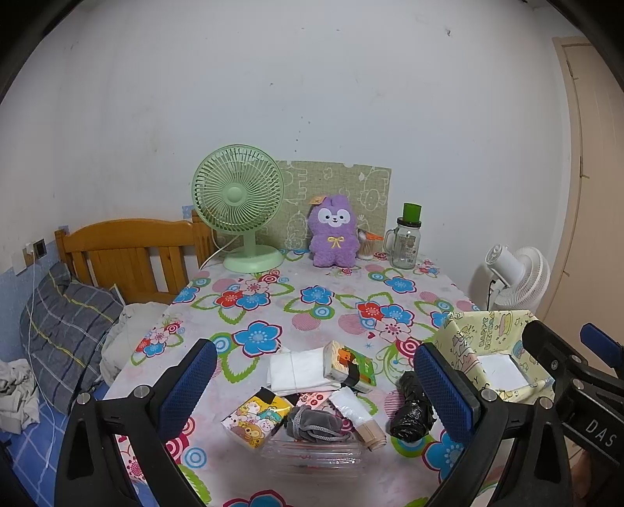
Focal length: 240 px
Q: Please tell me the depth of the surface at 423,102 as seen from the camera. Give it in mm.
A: Roughly 584 mm.
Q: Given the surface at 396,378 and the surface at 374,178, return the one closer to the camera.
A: The surface at 396,378.
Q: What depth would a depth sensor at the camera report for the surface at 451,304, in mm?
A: Roughly 497 mm.
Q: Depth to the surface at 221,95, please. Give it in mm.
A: Roughly 559 mm.
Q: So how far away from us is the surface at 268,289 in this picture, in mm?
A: Roughly 541 mm.
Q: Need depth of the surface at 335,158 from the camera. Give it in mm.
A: Roughly 671 mm.
